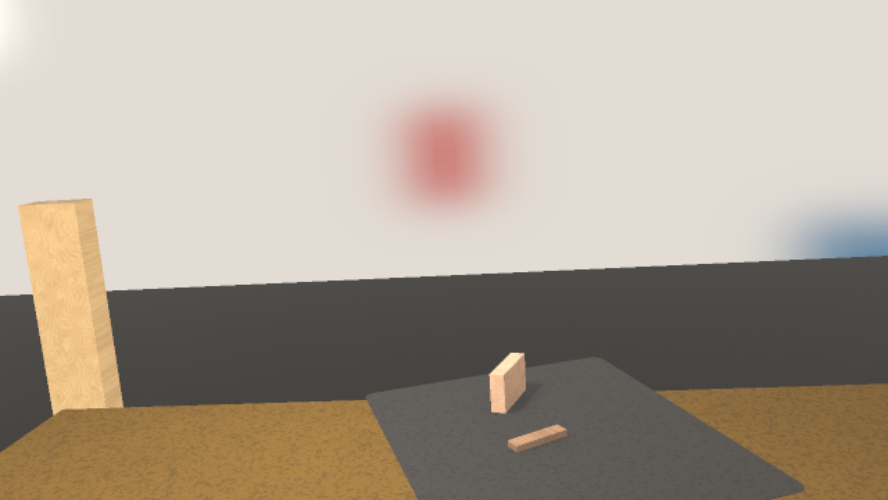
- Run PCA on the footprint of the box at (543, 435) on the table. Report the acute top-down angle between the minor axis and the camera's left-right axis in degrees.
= 61
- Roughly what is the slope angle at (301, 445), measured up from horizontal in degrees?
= 0
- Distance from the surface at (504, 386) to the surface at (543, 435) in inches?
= 4
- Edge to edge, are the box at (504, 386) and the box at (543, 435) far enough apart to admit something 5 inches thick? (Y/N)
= N
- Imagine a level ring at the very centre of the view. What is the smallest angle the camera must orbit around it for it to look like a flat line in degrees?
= 11
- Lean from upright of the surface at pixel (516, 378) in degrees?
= 0
